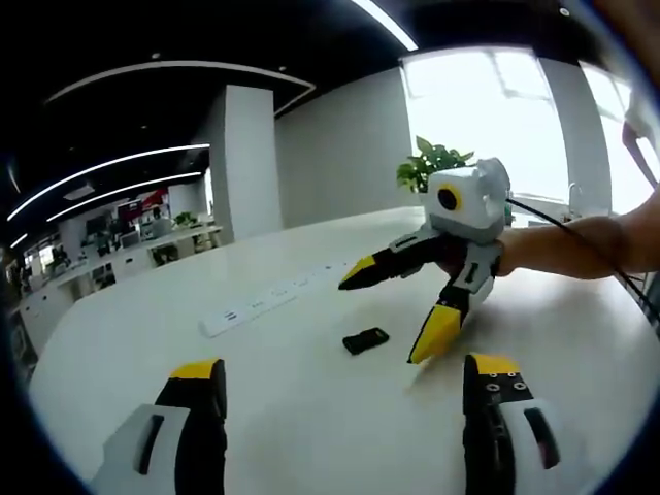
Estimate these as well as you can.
the spot at pixel <515, 292> or the spot at pixel <244, 122> farther away:
The spot at pixel <244, 122>
the spot at pixel <289, 321> or the power strip at <263, 305> farther away:
The power strip at <263, 305>
the spot at pixel <278, 131> or the spot at pixel <481, 199> farther away:
The spot at pixel <278, 131>
